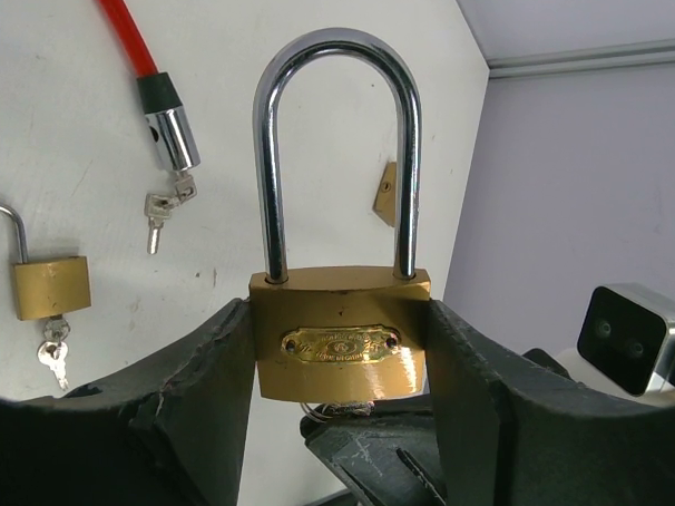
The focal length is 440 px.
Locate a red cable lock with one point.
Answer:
(168, 132)

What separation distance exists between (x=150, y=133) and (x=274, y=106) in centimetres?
21.0

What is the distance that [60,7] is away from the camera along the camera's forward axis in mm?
241

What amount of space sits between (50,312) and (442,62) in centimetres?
58.5

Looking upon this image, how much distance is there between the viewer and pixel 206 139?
12.89 inches

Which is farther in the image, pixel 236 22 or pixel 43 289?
pixel 236 22

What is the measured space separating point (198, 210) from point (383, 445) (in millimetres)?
232

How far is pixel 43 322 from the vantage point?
254mm

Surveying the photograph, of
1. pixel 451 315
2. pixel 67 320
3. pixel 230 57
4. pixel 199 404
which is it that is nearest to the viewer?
pixel 199 404

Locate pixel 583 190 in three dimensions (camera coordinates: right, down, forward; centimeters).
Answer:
(40.1, -10.3, 70.4)

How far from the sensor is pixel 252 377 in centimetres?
13.0

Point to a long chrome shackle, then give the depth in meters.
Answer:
[336, 154], 0.456 meters

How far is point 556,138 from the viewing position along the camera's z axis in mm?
745

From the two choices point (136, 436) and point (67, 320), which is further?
point (67, 320)

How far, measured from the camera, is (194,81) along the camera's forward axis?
313 mm

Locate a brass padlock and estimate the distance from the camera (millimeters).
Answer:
(340, 331), 136 millimeters

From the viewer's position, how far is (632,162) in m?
0.67

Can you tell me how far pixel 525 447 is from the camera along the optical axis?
62 millimetres

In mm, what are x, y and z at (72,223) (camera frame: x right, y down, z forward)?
(-157, -18, 260)

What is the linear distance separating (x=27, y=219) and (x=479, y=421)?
0.26m
